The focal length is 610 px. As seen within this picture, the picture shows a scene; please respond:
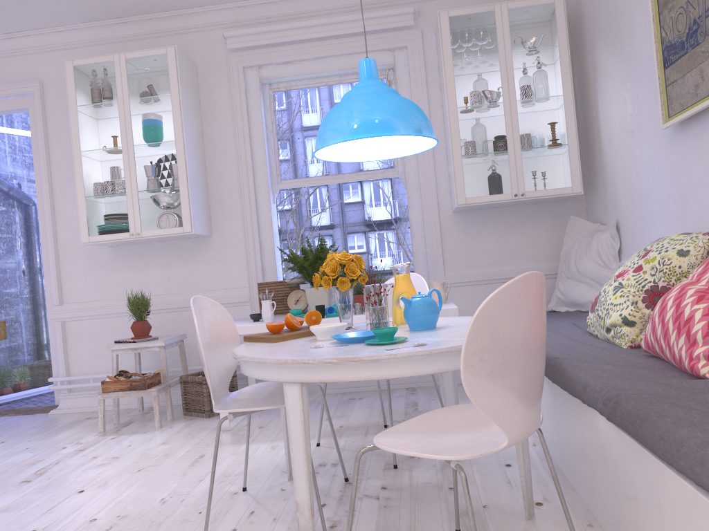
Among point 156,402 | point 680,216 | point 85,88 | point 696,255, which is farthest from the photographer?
point 85,88

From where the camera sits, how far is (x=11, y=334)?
17.7 ft

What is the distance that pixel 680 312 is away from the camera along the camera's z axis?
1841 mm

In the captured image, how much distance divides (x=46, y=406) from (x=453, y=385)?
138 inches

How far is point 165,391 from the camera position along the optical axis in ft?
13.3

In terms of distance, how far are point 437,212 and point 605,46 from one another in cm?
151

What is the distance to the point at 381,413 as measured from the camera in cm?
373

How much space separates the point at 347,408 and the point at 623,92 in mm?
2494

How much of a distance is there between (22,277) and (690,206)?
5296 millimetres

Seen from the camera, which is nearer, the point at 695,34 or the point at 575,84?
the point at 695,34

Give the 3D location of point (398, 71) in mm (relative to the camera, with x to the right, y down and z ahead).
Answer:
(324, -1430, 4522)

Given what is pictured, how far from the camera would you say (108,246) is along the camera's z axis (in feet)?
15.4

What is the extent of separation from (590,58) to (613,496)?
3073 mm

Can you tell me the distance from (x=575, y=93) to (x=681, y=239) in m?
2.27

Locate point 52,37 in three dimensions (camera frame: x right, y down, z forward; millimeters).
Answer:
(-2316, -1752, 4716)

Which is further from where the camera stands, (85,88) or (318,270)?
(85,88)

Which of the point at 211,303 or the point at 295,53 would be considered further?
the point at 295,53

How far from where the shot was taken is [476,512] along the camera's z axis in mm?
2146

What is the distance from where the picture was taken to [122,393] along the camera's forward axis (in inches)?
153

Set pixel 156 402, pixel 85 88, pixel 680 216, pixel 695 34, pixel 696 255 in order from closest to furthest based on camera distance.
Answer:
pixel 696 255 < pixel 695 34 < pixel 680 216 < pixel 156 402 < pixel 85 88

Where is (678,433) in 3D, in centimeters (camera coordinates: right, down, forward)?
(69, 36, 130)

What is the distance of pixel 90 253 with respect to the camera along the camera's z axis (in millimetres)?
4714

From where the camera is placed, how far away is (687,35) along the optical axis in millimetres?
2508
